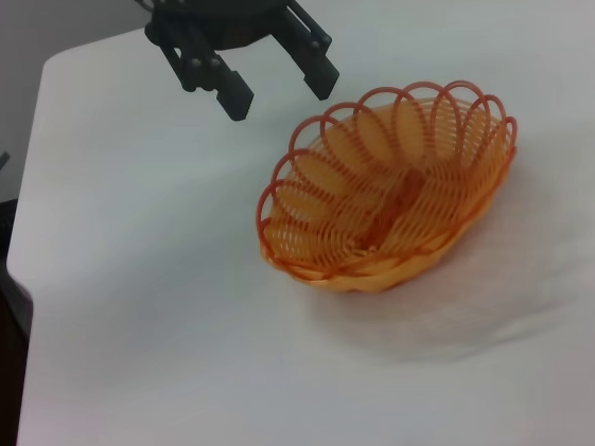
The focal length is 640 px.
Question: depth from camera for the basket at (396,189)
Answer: 16.3 in

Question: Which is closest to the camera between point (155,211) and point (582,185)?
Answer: Point (582,185)

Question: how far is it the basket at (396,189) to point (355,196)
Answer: 1.0 in

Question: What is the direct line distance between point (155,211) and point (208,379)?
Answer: 6.7 in

